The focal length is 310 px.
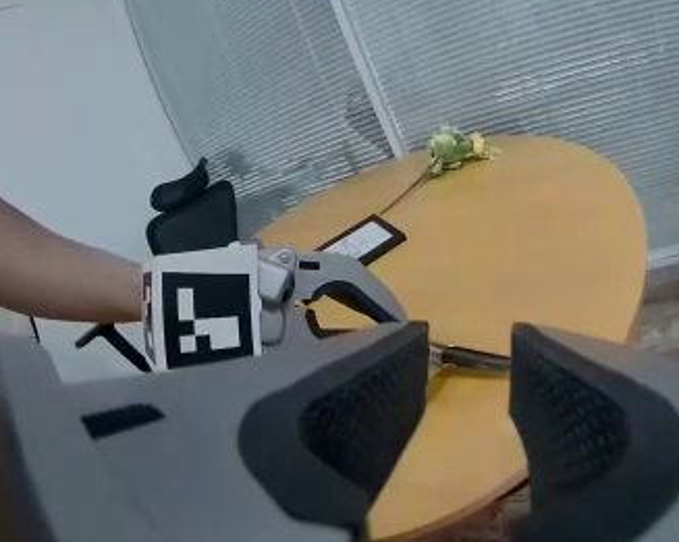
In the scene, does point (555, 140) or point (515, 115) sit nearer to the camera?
point (555, 140)

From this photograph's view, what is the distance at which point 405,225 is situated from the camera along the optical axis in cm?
59.8

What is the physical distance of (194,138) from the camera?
58.19 inches

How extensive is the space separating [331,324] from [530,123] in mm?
796

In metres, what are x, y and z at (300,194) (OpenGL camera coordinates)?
(-0.177, 0.317, -1.375)

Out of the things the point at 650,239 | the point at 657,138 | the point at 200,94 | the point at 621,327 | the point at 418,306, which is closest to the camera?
the point at 621,327

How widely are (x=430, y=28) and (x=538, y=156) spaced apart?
0.52m

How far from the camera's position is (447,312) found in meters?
0.37

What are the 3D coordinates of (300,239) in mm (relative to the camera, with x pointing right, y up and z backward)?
(-95, 72, -793)

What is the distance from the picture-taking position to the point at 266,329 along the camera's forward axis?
23.3 centimetres

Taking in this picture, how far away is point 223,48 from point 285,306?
4.209ft

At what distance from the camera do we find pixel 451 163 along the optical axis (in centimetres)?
68.6

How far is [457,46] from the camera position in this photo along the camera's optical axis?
69.4cm

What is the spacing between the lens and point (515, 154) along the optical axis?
23.36 inches

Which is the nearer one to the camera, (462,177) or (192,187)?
(462,177)

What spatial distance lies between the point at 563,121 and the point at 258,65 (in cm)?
111.1

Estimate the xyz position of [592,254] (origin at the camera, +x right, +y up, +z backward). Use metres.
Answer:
(0.289, 0.001, -0.293)

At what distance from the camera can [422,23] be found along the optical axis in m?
0.70

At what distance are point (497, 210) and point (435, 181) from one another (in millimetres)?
248

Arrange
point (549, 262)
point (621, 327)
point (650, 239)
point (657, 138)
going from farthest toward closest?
point (650, 239)
point (657, 138)
point (549, 262)
point (621, 327)

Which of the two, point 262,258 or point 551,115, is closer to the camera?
point 262,258

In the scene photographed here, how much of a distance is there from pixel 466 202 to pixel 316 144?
0.79 metres

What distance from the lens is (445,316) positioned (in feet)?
1.21
